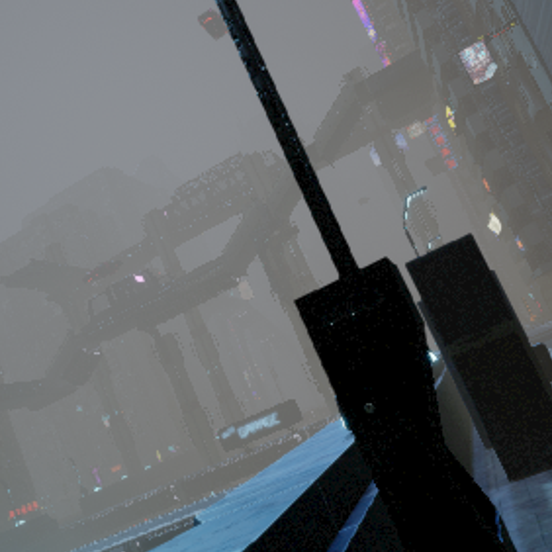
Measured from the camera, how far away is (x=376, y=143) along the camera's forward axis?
7555cm

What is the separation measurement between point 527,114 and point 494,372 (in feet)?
122

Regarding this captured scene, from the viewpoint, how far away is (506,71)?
143ft

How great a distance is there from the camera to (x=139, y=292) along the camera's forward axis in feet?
213

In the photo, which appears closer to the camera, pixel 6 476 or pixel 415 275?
pixel 415 275

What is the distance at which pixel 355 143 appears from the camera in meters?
80.3

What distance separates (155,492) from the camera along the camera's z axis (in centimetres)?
6151

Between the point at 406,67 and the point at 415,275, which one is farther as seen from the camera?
the point at 406,67

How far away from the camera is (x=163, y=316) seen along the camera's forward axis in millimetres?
65155

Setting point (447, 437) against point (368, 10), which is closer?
point (447, 437)

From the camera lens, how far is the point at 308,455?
5.97 metres

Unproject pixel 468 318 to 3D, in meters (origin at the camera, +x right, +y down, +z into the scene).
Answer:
(2.93, 0.67, 9.64)

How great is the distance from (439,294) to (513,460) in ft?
9.64

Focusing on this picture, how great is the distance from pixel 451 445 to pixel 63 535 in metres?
58.3

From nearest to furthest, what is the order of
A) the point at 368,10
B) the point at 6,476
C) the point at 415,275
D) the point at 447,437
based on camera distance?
1. the point at 415,275
2. the point at 447,437
3. the point at 6,476
4. the point at 368,10

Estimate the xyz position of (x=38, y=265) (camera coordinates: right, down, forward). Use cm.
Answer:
(-2914, -110, 7580)

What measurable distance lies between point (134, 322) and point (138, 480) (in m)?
21.8

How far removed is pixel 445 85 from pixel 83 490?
5577 centimetres

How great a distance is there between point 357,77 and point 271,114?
77.2 meters

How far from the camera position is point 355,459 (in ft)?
17.0

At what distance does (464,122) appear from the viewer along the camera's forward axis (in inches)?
2021

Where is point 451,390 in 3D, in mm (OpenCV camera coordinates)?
(4580, 3061, 16459)

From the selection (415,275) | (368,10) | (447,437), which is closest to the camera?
(415,275)
